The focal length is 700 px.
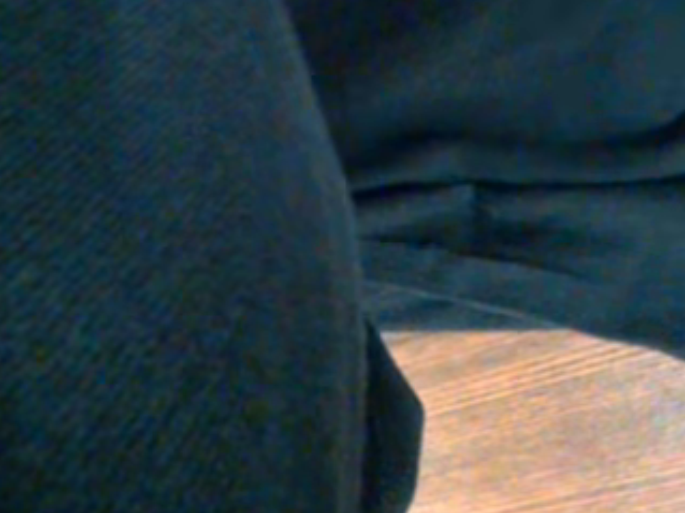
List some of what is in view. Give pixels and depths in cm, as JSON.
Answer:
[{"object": "hem", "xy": [630, 177], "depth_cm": 17.9}]

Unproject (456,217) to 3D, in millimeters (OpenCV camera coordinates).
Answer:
(29, -10, 190)

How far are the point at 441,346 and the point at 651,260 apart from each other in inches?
2.41

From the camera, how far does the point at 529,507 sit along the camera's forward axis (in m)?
0.238

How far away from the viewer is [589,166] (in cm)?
17.8

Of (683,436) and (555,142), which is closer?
(555,142)

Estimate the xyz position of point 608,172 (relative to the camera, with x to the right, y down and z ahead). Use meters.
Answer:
(0.064, -0.021, 0.178)

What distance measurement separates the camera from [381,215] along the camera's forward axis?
0.625 feet

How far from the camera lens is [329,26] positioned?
0.570ft

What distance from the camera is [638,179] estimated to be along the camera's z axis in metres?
0.180

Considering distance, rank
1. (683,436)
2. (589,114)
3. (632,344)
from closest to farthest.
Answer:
(589,114) < (632,344) < (683,436)

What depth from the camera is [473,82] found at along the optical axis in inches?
6.86

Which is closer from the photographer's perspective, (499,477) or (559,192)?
(559,192)

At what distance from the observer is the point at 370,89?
0.574 feet

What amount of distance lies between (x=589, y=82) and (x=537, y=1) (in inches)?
0.90

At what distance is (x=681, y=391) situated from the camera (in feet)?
0.716

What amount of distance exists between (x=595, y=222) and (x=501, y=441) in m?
0.080

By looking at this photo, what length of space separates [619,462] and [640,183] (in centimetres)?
9.5
